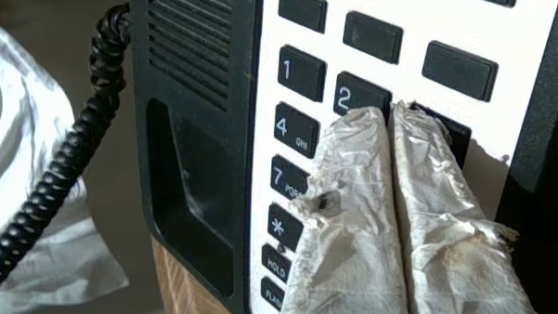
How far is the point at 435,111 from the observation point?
11.3 centimetres

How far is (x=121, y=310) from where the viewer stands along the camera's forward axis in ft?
2.101

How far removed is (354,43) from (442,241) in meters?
0.051

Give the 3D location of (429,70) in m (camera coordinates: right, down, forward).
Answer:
(0.029, -0.016, 0.111)

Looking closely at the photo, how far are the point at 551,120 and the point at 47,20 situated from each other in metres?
0.465

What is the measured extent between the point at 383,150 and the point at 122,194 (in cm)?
49.8

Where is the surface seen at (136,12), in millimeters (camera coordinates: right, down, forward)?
(-44, -45, 191)

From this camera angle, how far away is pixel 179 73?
0.590 ft

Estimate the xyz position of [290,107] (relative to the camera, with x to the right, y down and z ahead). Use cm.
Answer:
(0.3, -1.2, 14.3)

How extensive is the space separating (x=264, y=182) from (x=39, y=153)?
1.353 ft

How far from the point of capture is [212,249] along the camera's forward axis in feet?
0.684

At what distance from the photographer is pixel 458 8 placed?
0.104m

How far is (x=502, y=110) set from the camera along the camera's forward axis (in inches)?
4.03

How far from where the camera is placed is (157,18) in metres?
0.182

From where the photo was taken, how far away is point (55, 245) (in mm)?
559

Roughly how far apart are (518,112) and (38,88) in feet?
1.505

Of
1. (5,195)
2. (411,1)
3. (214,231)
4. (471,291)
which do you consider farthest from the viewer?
(5,195)

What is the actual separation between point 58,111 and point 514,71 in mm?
462

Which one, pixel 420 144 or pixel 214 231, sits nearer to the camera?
pixel 420 144

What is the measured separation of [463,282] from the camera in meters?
0.082

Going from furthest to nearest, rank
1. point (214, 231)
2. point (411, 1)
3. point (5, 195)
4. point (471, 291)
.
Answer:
1. point (5, 195)
2. point (214, 231)
3. point (411, 1)
4. point (471, 291)

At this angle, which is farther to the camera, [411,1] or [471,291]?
[411,1]
